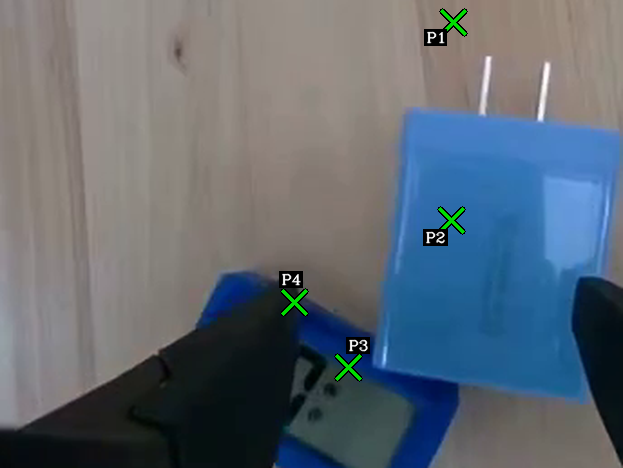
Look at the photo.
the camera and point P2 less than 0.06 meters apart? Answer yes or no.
no
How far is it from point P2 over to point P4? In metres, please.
0.038 meters
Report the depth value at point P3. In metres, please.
0.137 meters
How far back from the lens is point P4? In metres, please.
0.101 meters
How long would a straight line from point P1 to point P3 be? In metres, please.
0.089 meters
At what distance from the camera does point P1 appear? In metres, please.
0.143 meters
